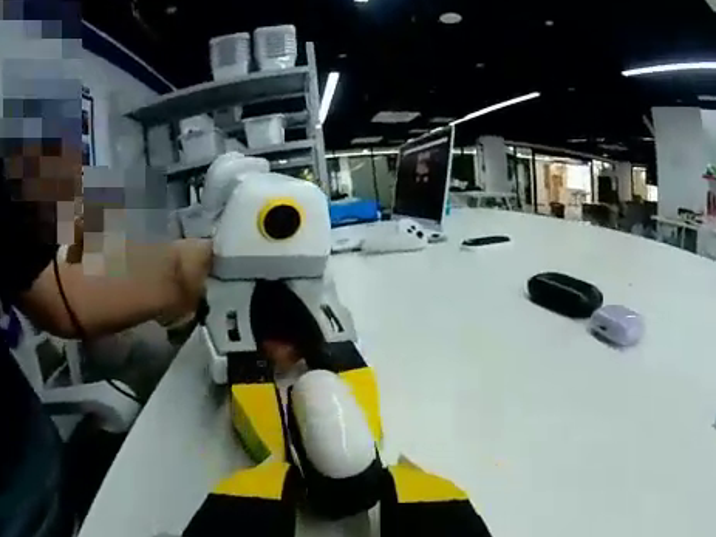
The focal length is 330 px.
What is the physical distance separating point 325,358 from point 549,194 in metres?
6.21

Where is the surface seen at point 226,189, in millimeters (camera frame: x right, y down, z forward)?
(-80, -51, 187)

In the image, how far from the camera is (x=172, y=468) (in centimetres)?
13.2

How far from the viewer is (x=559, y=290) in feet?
0.95

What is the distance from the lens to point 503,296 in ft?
1.13

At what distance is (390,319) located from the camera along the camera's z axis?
31.1 centimetres

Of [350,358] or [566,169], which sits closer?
[350,358]

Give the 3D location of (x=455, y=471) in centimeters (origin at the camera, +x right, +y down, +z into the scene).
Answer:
(4.7, 9.3, 12.6)

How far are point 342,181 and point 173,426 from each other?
19.558 feet

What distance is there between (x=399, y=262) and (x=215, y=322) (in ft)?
1.31

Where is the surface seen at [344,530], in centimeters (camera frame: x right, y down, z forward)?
(-0.4, 10.4, 10.0)

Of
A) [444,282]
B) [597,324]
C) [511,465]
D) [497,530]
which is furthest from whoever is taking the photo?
[444,282]

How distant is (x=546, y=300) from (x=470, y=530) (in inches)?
11.77

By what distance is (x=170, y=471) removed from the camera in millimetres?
129

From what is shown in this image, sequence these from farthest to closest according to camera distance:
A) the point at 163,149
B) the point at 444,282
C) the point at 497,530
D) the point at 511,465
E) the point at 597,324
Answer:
the point at 163,149, the point at 444,282, the point at 597,324, the point at 511,465, the point at 497,530

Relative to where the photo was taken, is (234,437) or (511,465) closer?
(511,465)

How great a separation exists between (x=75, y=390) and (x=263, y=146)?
2060mm

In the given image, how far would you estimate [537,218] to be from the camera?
1.05 m

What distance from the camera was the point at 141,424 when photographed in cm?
16.7

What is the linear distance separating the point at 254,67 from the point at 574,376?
8.617ft

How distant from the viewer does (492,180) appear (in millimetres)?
5290

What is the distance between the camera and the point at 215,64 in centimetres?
190.6

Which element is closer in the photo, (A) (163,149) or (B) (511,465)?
(B) (511,465)
